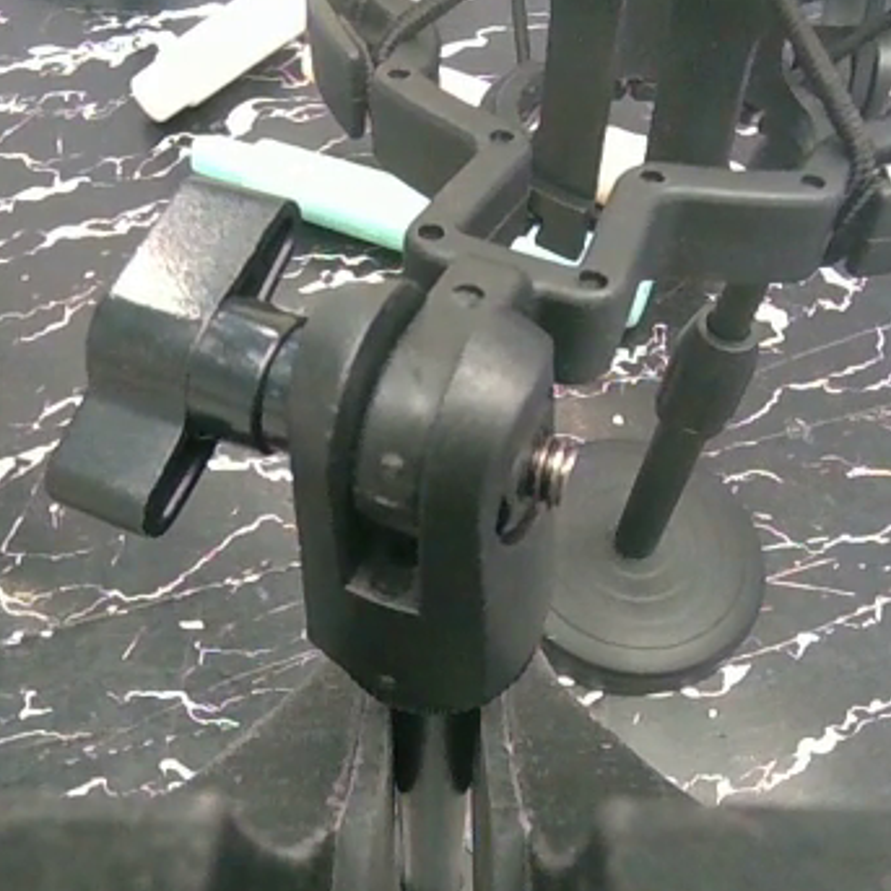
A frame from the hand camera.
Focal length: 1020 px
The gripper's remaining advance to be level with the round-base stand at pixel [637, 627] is 13cm.
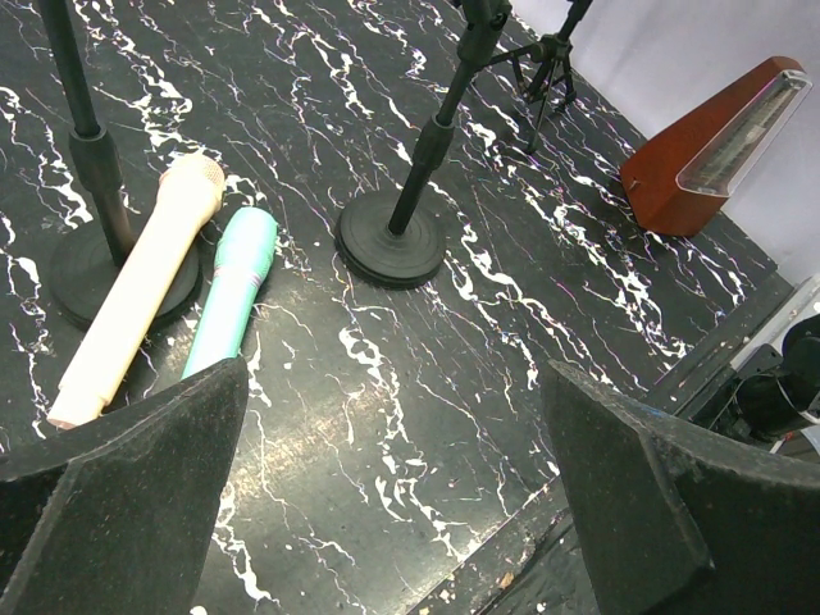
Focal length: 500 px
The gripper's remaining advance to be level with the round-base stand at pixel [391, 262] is 25cm.
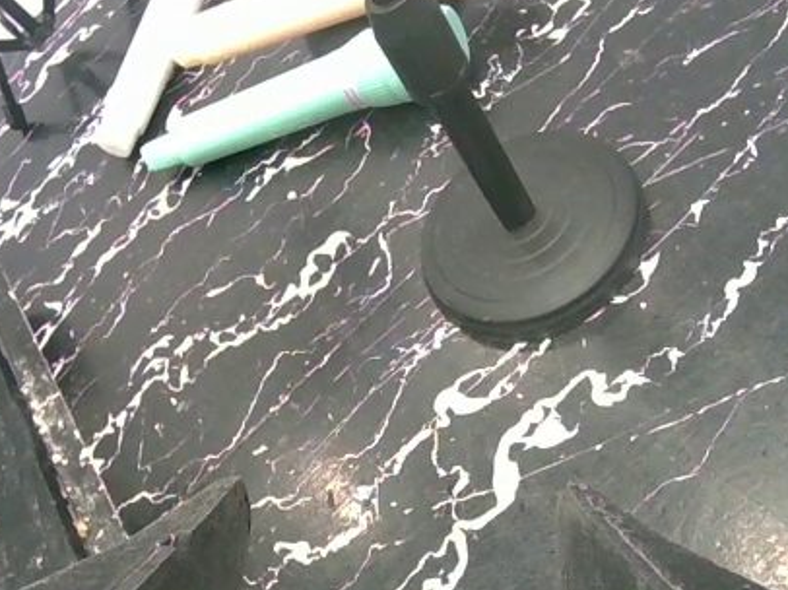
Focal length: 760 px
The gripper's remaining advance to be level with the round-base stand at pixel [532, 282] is 18cm.
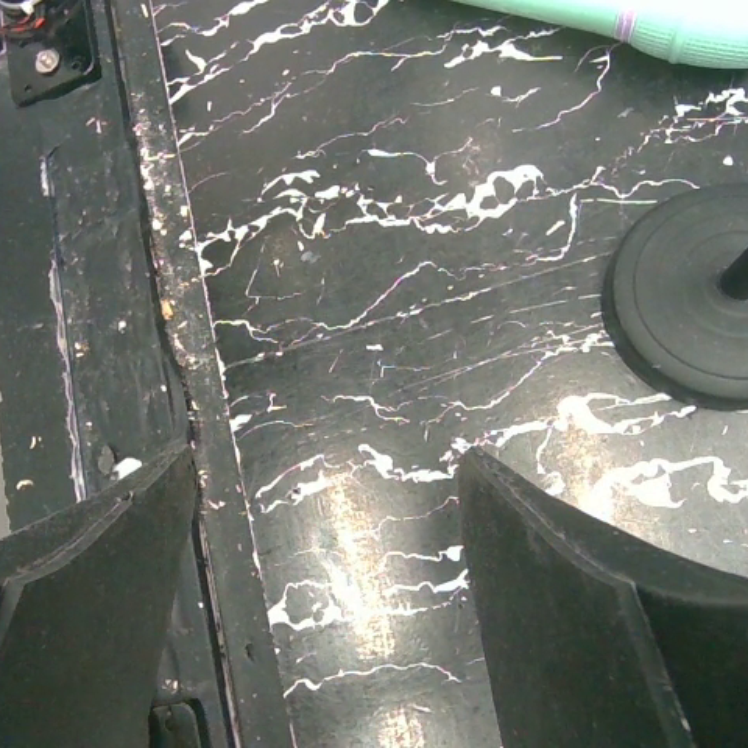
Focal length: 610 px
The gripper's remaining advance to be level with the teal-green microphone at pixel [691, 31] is 24cm.
